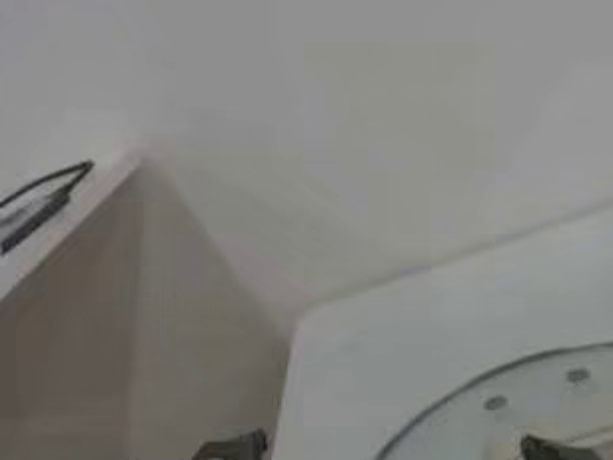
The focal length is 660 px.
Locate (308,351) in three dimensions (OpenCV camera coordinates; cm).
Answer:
(0.3, 10.8, 58.1)

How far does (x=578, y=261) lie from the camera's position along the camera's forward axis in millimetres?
527

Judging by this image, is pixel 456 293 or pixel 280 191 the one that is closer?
pixel 456 293

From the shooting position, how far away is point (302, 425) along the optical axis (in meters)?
0.490

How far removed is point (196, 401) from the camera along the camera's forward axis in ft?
2.380

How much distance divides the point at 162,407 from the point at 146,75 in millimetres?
356

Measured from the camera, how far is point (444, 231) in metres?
0.616

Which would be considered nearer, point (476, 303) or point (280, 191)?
point (476, 303)

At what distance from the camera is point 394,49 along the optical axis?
0.563 meters

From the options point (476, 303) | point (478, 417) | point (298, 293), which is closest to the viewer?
point (478, 417)

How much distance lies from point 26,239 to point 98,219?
0.778 ft

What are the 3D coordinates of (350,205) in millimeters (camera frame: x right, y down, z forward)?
(43, -22, 619)

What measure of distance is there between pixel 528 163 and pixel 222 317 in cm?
33.6

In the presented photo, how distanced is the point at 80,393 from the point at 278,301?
0.839 feet

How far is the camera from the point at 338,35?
1.852ft

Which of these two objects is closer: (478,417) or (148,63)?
(478,417)

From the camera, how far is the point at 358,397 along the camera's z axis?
49.0 cm

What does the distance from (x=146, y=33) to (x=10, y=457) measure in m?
0.520

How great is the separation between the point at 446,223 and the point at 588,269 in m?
0.145

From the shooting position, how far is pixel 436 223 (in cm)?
61.4

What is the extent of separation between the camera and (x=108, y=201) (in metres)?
0.648

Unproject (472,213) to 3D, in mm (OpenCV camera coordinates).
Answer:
(156, -15, 606)

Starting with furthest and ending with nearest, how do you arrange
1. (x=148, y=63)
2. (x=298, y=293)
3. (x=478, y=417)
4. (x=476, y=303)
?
(x=298, y=293), (x=148, y=63), (x=476, y=303), (x=478, y=417)
